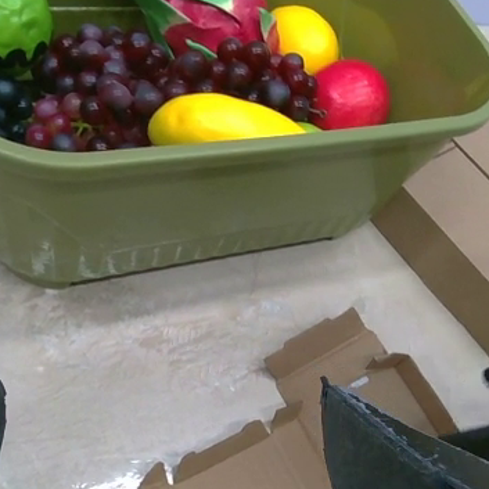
Input: Quick one: fingertip distance to the paper box seen at [481, 258], in centimetres? Roughly is fine.
Output: 40 cm
